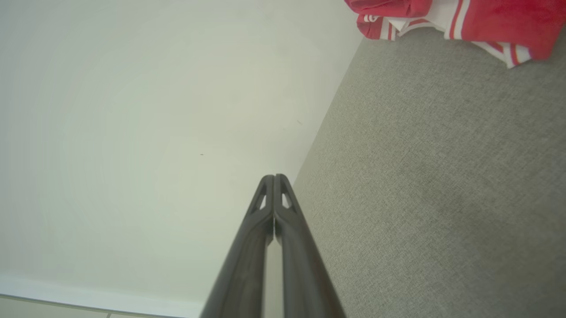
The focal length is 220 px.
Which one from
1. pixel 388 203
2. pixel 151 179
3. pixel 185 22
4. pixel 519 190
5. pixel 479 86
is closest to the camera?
pixel 519 190

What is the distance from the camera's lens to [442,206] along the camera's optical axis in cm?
16.3

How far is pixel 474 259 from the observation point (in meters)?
0.14

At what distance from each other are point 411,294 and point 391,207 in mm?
77

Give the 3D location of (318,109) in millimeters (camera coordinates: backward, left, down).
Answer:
(-568, -94, -175)

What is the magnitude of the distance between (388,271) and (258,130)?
479mm

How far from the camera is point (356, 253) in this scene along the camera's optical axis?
0.795ft

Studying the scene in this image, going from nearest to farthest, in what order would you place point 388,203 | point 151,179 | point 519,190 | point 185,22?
point 519,190 → point 388,203 → point 185,22 → point 151,179

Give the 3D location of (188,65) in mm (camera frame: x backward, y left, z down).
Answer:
(-510, 223, -263)

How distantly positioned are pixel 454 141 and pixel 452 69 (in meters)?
0.07

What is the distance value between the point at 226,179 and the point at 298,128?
10.54 inches

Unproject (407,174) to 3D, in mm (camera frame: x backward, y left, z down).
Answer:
(-203, -118, -2)

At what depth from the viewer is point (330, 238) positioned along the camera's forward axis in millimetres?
302

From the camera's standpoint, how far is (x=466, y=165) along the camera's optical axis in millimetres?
154

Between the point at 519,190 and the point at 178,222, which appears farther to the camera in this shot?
the point at 178,222

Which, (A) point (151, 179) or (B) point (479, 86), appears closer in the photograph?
(B) point (479, 86)

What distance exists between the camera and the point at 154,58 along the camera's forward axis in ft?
1.61

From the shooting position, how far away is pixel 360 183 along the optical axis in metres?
0.27

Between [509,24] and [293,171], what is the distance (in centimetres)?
54.9

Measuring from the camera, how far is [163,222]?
0.70 m

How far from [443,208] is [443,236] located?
0.02m

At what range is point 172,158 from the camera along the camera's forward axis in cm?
62.2

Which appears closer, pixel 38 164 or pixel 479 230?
pixel 479 230
